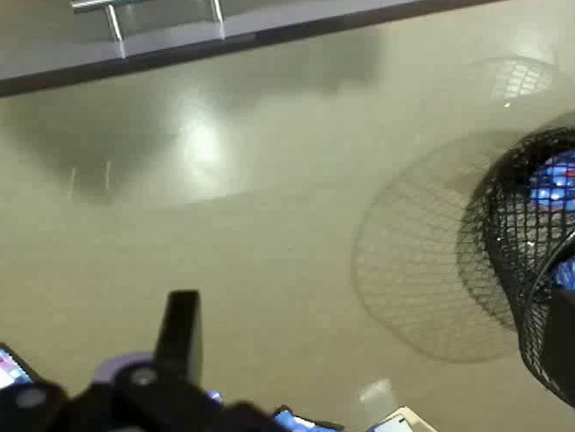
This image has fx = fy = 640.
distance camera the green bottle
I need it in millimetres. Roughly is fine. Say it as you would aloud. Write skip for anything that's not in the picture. skip
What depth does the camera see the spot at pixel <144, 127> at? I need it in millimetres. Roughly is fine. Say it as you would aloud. three hundred eighty-two millimetres
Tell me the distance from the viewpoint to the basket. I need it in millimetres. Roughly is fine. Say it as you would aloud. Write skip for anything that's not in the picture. four hundred sixty-three millimetres
